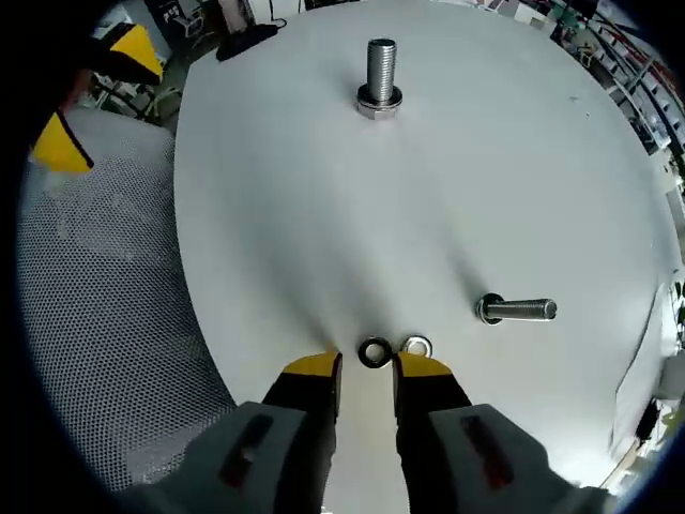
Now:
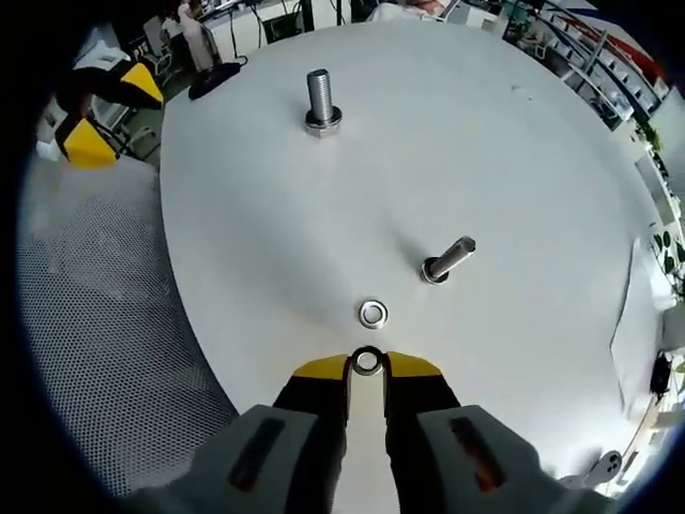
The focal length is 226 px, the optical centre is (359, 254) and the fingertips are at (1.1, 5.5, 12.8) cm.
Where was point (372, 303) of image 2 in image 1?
[419, 339]
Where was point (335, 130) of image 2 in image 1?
[392, 114]
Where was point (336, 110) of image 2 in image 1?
[396, 91]
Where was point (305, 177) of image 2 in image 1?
[353, 168]
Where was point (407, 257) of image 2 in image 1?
[465, 290]
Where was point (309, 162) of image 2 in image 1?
[359, 148]
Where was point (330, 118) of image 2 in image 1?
[388, 99]
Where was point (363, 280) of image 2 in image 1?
[413, 308]
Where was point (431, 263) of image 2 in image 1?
[490, 303]
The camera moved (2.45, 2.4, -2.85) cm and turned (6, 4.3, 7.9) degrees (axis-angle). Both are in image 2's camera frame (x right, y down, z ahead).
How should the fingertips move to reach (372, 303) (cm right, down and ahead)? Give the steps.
In image 1: (419, 339)
Lens distortion: small
Without the rotation = (419, 339) rotated by (-6, -4.3, -7.9) degrees = (416, 357)
Parallax in y = 357 − 303 = 54 px
Pixels from centre = 357 − 254 = 103 px
Depth = (focal length × move down − pixels from centre × move ahead) / parallax = (226 × 2.4 − 103 × (-2.85)) / 54 = (542.4 − (-293.55)) / 54 = 835.95 / 54 = 15.5 cm
Right of the camera = (x − centre x) × depth / focal length = (372 − 359) × 15.5 / 226 = 0.9 cm
Down from the camera = (y − centre y) × depth / focal length = (303 − 254) × 15.5 / 226 = 3.4 cm
From the fingertips = (right, down, depth) − fingertips = (0.9, 3.4, 15.5) − (1.1, 5.5, 12.8) = (-0.2, -2.1, 2.7) cm
Between the fingers? no
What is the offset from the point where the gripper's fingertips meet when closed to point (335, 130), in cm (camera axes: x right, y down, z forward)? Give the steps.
In image 1: (392, 114)
Lens distortion: too large to triangulate
Depth by eye ≈ 19.4 cm
Right of the camera ≈ -2.3 cm
Down from the camera ≈ -12.0 cm
From the fingertips = (right, down, depth) − fingertips = (-2.3, -12.0, 19.4) − (1.1, 5.5, 12.8) = (-3.4, -17.5, 6.6) cm
Between the fingers? no
